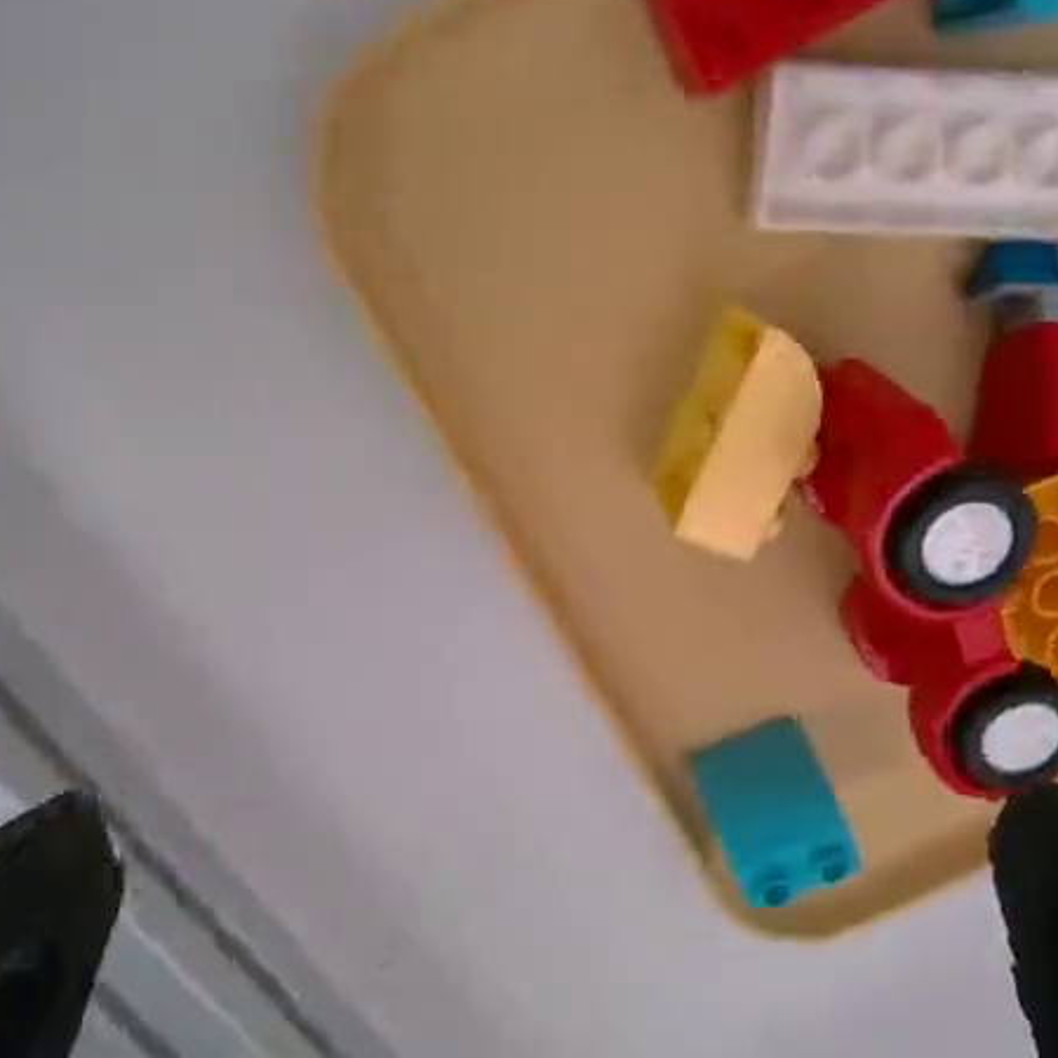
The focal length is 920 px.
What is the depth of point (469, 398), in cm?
21.9
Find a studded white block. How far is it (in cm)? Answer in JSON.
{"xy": [981, 153], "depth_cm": 19.8}
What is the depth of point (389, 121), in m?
0.197
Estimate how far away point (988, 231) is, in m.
0.204
